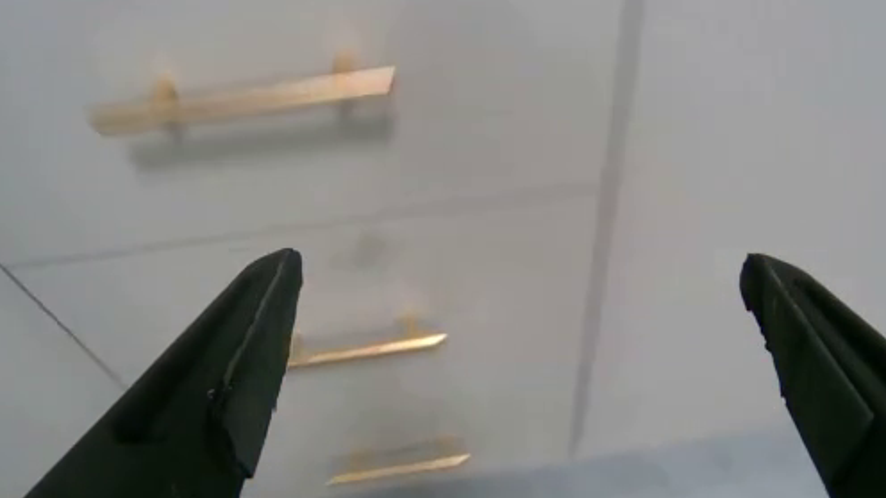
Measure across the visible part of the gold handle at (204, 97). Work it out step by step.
Real span ≈ 17.3 cm
Endpoints: (89, 114), (393, 70)
Span in pixels = sqrt((393 - 89)^2 + (114 - 70)^2) = 307 px
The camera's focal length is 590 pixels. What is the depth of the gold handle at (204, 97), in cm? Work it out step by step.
Depth = focal length * real span / span in pixels = 590 * 17.3 / 307 = 33.2 cm
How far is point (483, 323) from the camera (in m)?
0.529
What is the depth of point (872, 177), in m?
0.489
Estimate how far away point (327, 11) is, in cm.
31.0
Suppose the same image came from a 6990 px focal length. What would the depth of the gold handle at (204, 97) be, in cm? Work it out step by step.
Depth = focal length * real span / span in pixels = 6990 * 17.3 / 307 = 393.9 cm
